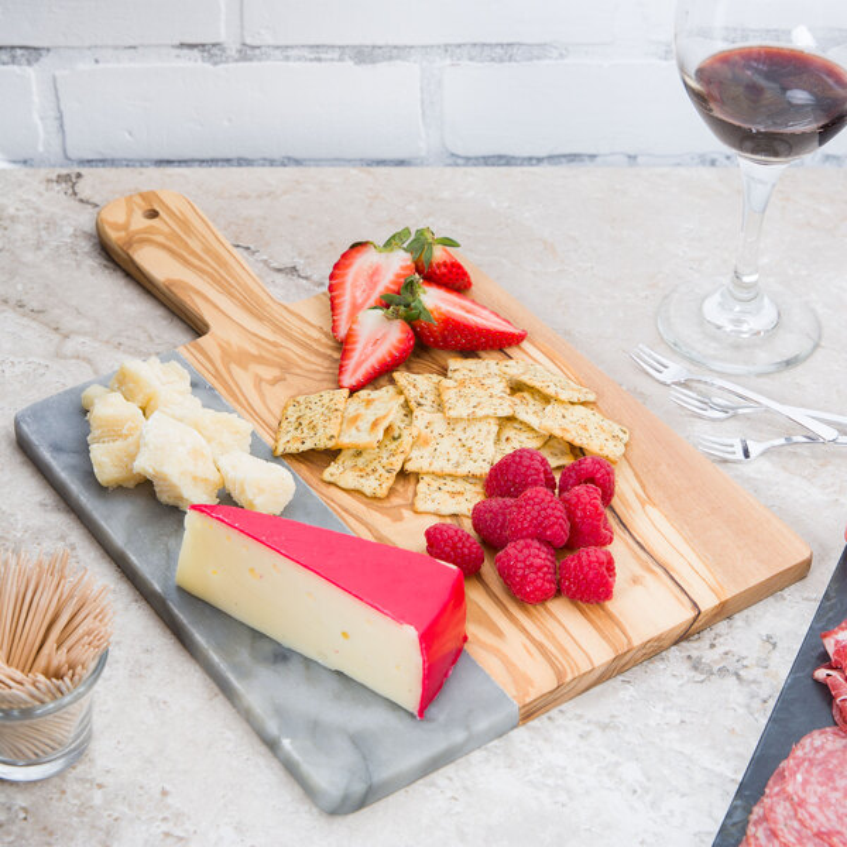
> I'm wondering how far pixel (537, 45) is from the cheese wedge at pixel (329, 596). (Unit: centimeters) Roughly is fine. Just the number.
41
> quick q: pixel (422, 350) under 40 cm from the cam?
no
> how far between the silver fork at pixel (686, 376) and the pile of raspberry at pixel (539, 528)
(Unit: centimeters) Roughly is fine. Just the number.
15
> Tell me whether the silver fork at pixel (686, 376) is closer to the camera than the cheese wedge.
no
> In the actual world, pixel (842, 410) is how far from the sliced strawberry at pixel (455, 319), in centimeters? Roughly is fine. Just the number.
17
